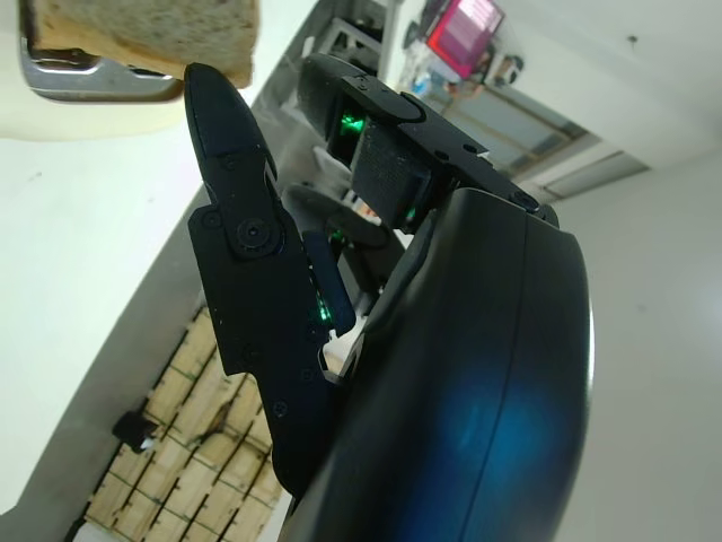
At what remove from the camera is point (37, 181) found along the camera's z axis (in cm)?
30.0

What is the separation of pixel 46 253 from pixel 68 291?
0.080 m

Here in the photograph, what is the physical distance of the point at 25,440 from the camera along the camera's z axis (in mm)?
476

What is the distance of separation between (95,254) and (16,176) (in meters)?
0.162

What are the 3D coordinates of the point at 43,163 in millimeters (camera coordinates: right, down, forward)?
(-273, -92, 296)

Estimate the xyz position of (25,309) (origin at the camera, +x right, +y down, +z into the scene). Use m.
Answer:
(-0.355, 0.047, 0.363)

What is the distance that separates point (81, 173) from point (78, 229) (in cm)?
7.2

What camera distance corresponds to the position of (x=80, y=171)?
1.112 ft

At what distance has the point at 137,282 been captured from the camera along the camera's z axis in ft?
1.807

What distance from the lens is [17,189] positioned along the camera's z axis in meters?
0.285

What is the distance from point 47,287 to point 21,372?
12.5 cm

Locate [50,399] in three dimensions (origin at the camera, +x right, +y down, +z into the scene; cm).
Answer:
(-43.9, 19.2, 48.6)

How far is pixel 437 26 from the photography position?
1.533 m

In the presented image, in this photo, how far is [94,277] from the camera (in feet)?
1.460

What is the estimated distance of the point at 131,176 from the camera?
416mm

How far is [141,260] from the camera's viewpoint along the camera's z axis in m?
0.530

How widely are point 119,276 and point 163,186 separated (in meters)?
0.146
